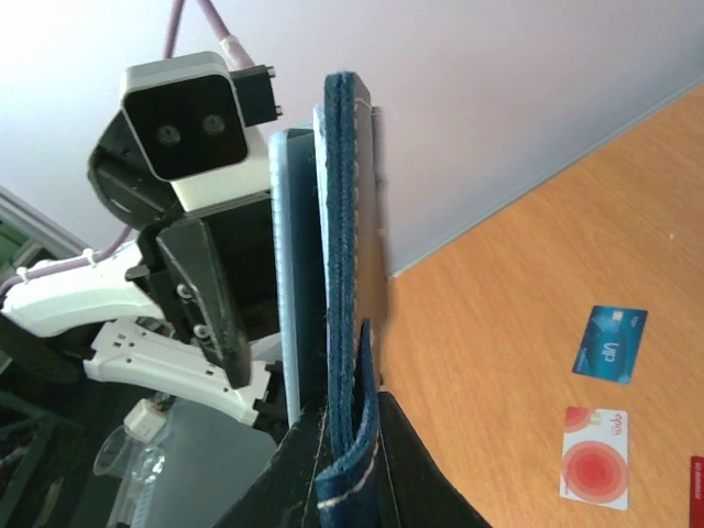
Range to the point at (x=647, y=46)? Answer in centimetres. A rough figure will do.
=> roughly 62 cm
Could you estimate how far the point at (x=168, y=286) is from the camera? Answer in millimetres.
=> roughly 204 mm
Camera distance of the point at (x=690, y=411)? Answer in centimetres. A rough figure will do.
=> roughly 37 cm
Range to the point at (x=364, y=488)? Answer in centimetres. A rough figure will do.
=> roughly 6 cm
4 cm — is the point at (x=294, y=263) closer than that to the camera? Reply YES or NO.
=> NO
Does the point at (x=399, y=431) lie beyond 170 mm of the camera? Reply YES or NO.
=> NO
